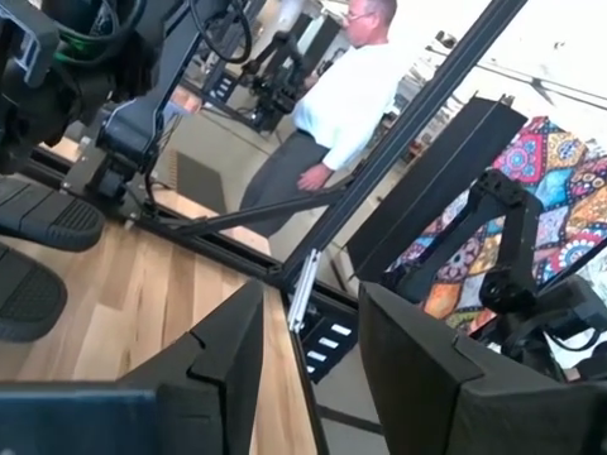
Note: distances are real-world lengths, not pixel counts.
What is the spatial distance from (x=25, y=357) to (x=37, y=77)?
288mm

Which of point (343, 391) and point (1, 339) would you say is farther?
point (343, 391)

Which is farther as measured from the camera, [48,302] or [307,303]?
[307,303]

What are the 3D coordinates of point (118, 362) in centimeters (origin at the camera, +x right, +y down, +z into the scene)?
(-20.8, 15.1, 44.4)

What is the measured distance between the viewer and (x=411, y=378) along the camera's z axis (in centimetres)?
7.4

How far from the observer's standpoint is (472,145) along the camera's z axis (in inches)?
115.73

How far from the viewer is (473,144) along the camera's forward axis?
2.939 meters

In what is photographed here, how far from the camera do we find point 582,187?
7.281ft

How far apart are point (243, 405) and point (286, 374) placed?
570 mm

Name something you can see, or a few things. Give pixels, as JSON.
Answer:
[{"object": "white shirt", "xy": [347, 87]}]

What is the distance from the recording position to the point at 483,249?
267.0cm

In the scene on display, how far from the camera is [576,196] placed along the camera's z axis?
2219 millimetres

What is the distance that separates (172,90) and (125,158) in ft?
0.447

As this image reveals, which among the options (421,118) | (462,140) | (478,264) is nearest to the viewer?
(421,118)

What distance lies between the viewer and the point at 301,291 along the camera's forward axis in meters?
0.756

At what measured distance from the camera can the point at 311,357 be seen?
87.8cm

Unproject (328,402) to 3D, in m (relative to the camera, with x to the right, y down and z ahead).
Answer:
(0.117, 0.852, 1.991)

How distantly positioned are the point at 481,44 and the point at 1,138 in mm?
617
